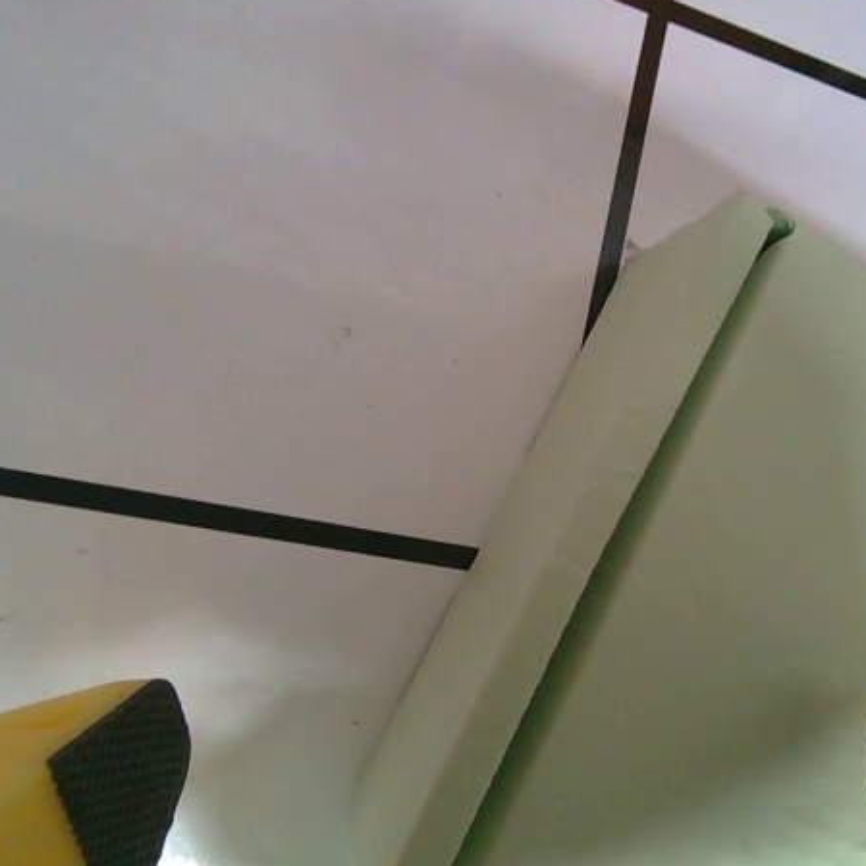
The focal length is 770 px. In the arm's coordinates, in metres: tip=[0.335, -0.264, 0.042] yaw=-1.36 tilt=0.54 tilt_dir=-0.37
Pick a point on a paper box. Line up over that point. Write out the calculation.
Paper box: at (830, 552)
Where the gripper would land: (528, 718)
Gap right in the picture ≈ 0.038 m
Gap up in the picture ≈ 0.019 m
Picture right, in the arm's axes = (cos(yaw), sin(yaw)) = (cos(-1.36), sin(-1.36)) = (0.209, -0.978)
Picture up, in the arm's axes = (-sin(yaw), cos(yaw)) = (0.978, 0.209)
Move = gap right × picture right + gap up × picture up = 0.038 × (0.209, -0.978) + 0.019 × (0.978, 0.209) = (0.027, -0.033) m
Goal = tip + move = (0.335, -0.264) + (0.027, -0.033) = (0.362, -0.297) m
Length of the move = √(0.027² + (-0.033)²) = 0.043 m
Lined up to begin with (within 0.02 m)? 0.043 ≥ 0.02, so no
